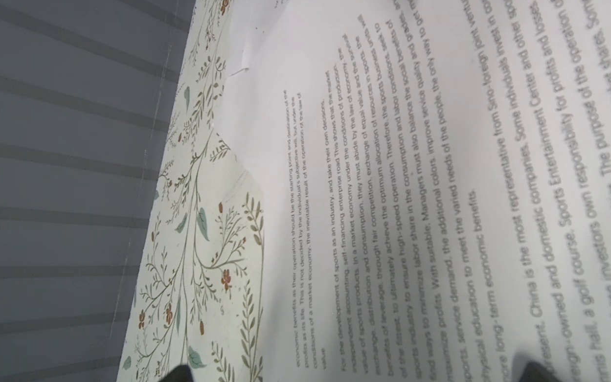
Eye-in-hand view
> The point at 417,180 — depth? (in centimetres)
Approx. 12.7 cm
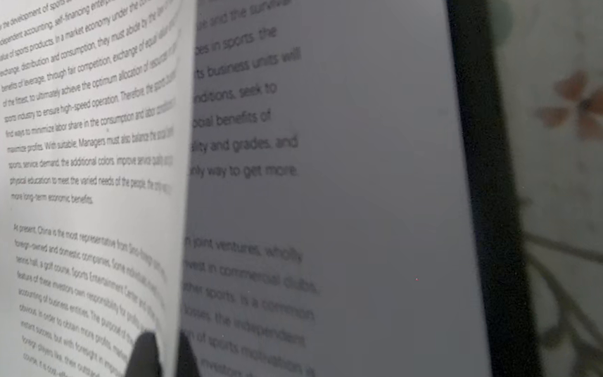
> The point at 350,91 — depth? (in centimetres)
Approx. 10.8 cm
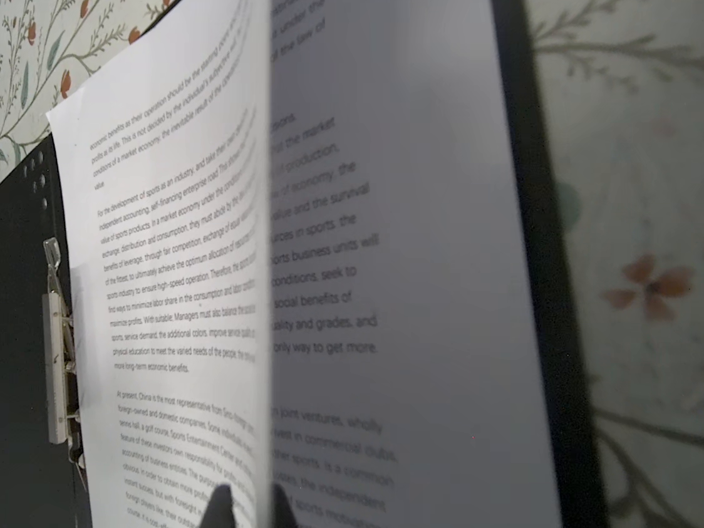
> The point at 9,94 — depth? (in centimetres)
Approx. 27.5 cm
